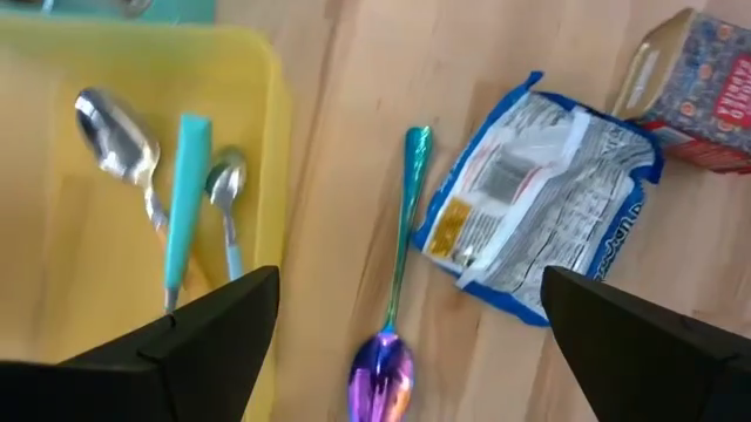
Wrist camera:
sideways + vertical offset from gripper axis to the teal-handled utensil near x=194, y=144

12.3 cm left, 1.7 cm up.

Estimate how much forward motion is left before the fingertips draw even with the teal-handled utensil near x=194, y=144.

13.4 cm.

